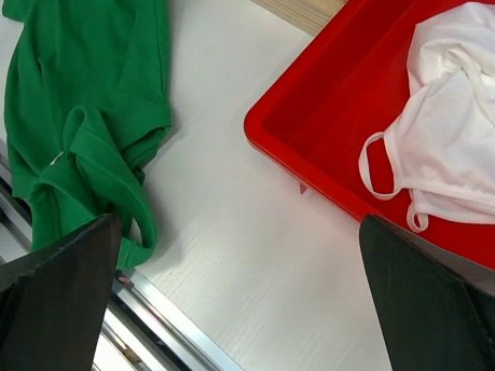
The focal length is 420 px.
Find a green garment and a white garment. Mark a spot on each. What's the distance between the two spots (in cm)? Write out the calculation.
Green garment: pixel (86, 109), depth ≈ 37.6 cm
White garment: pixel (484, 143), depth ≈ 33.5 cm
Difference across the image ≈ 33.5 cm
Depth difference = 37.6 - 33.5 = 4.1 cm
Straight-line distance = √(difference across the image² + depth difference²) = √(33.5² + 4.1²) = 33.7 cm
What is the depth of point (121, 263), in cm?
35.0
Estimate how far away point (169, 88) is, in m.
0.446
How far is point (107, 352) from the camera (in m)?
0.362
